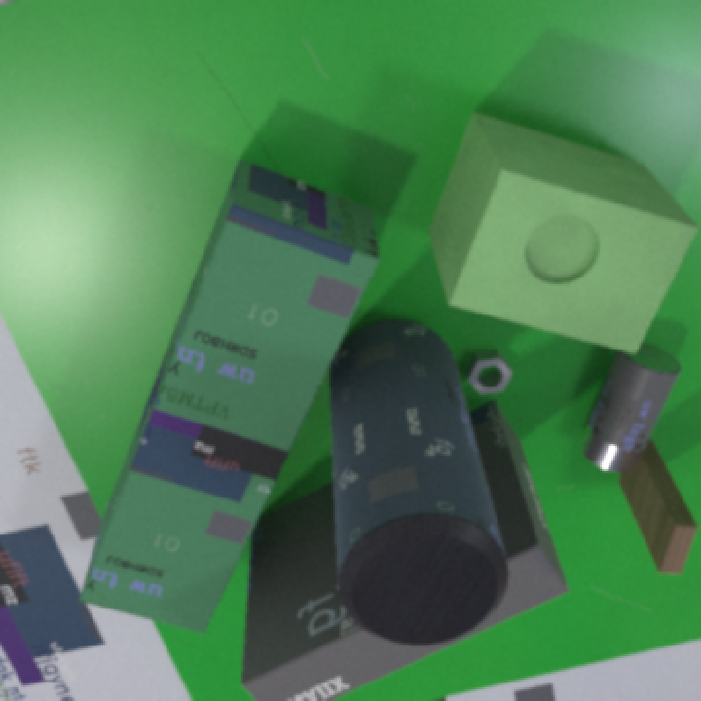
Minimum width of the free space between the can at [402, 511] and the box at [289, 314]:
1.0 centimeters
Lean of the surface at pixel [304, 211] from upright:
0°
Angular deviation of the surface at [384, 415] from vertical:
0°
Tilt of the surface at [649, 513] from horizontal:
90°
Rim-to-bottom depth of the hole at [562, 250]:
0.3 centimeters
